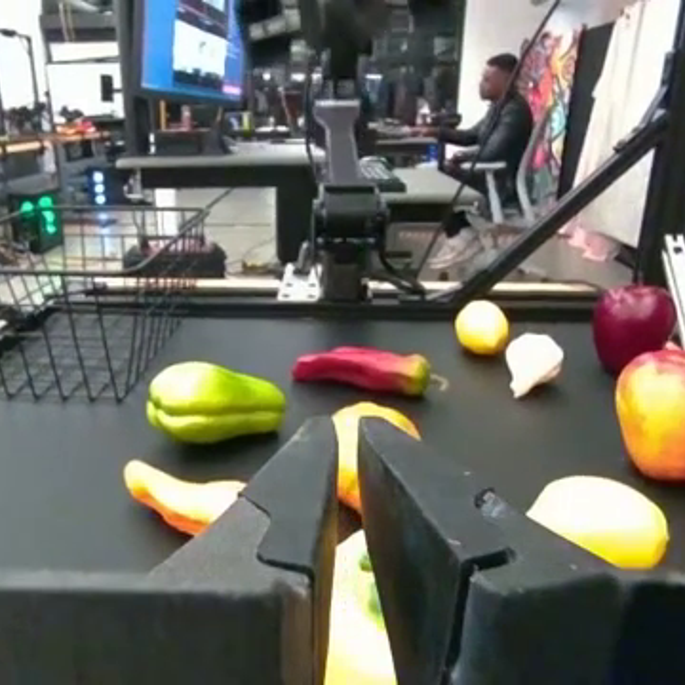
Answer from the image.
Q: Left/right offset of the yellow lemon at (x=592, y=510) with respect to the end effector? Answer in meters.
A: right by 0.144 meters
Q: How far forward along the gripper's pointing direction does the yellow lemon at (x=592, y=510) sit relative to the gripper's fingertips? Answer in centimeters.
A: 17.1 centimeters
